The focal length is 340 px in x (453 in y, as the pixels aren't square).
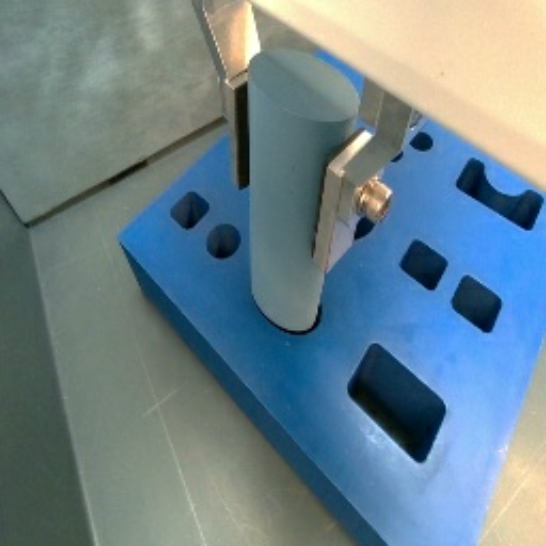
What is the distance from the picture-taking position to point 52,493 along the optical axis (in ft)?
0.595

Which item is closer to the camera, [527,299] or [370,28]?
[370,28]

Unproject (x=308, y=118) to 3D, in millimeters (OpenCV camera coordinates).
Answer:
(14, -38, 108)

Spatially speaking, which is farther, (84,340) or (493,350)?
(84,340)

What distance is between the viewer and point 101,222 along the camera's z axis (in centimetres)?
29.6

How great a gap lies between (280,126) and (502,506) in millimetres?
202

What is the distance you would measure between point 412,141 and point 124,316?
0.806 feet

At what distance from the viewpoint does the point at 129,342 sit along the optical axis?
0.795ft

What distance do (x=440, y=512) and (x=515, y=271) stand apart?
4.72 inches

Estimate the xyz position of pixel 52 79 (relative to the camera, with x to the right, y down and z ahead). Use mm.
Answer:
(-187, -128, 289)

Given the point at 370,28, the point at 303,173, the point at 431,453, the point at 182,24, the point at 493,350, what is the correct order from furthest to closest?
the point at 182,24
the point at 493,350
the point at 431,453
the point at 303,173
the point at 370,28

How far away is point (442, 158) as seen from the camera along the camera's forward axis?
243 millimetres

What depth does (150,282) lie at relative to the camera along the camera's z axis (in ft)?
0.706

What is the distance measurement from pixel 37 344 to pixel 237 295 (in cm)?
14.9

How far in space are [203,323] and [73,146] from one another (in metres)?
0.208

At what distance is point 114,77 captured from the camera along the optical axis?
12.05 inches

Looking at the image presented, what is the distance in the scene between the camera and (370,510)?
0.477 feet

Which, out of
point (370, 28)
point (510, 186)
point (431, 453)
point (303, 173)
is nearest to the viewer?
point (370, 28)

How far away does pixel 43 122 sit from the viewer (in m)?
0.290

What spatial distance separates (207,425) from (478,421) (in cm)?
15.2

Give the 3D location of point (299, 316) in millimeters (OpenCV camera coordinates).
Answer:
(17, 16, 169)

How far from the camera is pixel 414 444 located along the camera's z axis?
199 mm
